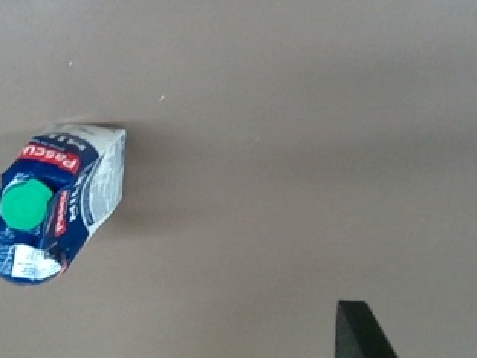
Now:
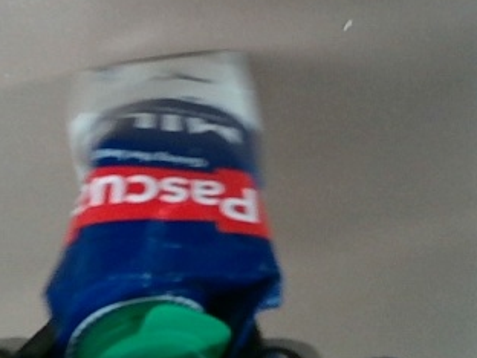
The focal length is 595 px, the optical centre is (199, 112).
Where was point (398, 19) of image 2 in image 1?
[188, 96]
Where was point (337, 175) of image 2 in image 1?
[159, 179]
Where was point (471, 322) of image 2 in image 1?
[243, 273]
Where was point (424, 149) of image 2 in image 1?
[207, 167]
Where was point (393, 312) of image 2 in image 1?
[196, 264]
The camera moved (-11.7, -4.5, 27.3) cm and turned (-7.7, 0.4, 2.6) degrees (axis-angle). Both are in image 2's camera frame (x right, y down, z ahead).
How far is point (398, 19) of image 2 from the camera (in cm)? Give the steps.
In image 1: (188, 96)
Lens distortion: small
With the camera's turn undone = (188, 96) rotated by (7.7, -0.4, -2.6) degrees = (181, 16)
Parallax in x = 181 − 398 = -217 px
Pixels from centre = 181 − 199 = -18 px
Depth = (focal length × move right − pixels from centre × move ahead) / parallax = (595 × (-11.7) − (-18) × 27.3) / (-217) = (-6961.5 − (-491.4)) / (-217) = -6470.1 / (-217) = 29.8 cm
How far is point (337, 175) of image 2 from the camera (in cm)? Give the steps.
In image 1: (159, 179)
Lens distortion: small
With the camera's turn undone = (159, 179) rotated by (7.7, -0.4, -2.6) degrees = (156, 101)
Parallax in x = 156 − 337 = -181 px
Pixels from centre = 156 − 199 = -43 px
Depth = (focal length × move right − pixels from centre × move ahead) / parallax = (595 × (-11.7) − (-43) × 27.3) / (-181) = (-6961.5 − (-1173.9)) / (-181) = -5787.6 / (-181) = 32.0 cm
